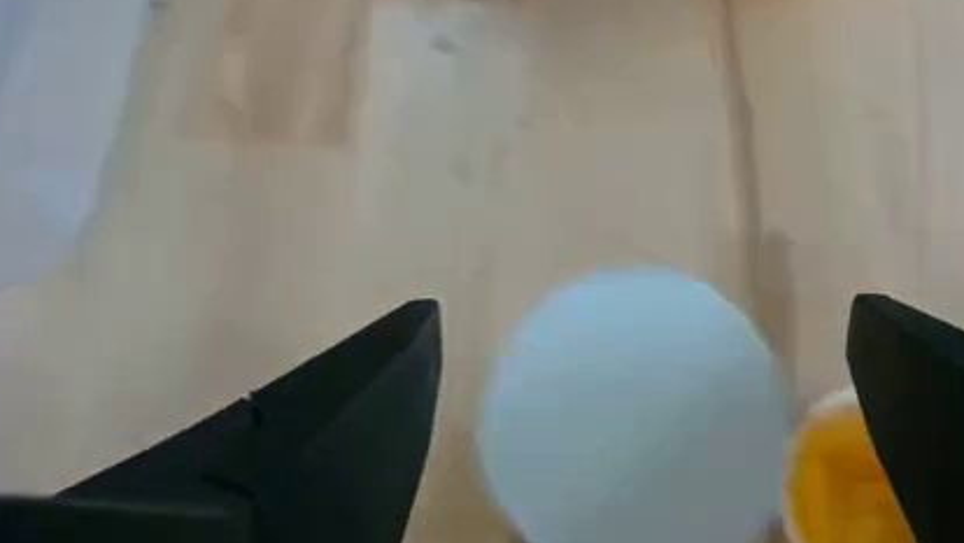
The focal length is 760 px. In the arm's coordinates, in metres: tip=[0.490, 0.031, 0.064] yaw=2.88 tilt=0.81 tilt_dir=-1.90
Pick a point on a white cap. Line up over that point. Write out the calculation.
White cap: at (636, 422)
Going straight down, the gripper lands at: (657, 362)
Gap right in the picture: about -0.004 m
Gap up in the picture: about -0.009 m
Picture right, in the arm's axes = (cos(yaw), sin(yaw)) = (cos(2.88), sin(2.88)) = (-0.966, 0.259)
Picture up, in the arm's axes = (-sin(yaw), cos(yaw)) = (-0.259, -0.966)
Move = gap right * picture right + gap up * picture up = -0.004 * (-0.966, 0.259) + (-0.009) * (-0.259, -0.966) = (0.006, 0.008) m
New position = tip + move = (0.490, 0.031) + (0.006, 0.008) = (0.496, 0.039) m
Distance to move = sqrt(0.006^2 + 0.008^2) = 0.010 m
Already lined up (within 0.02 m)? 0.010 < 0.02, so yes
